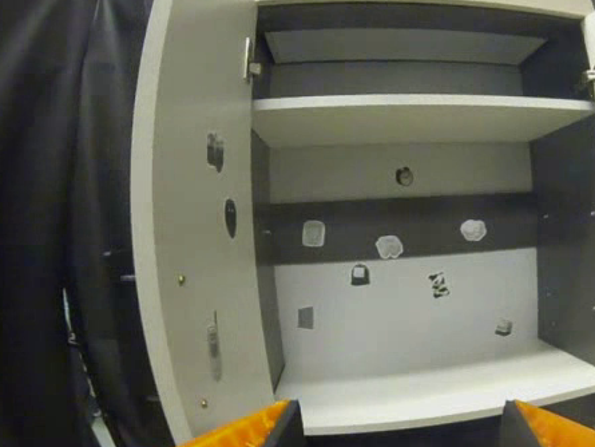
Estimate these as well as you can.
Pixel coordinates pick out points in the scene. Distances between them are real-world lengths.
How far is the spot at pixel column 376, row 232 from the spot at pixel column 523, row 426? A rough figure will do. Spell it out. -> Sixty-three centimetres.
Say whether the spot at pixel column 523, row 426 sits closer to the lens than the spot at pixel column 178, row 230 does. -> Yes.
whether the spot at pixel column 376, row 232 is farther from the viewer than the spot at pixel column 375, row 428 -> Yes.
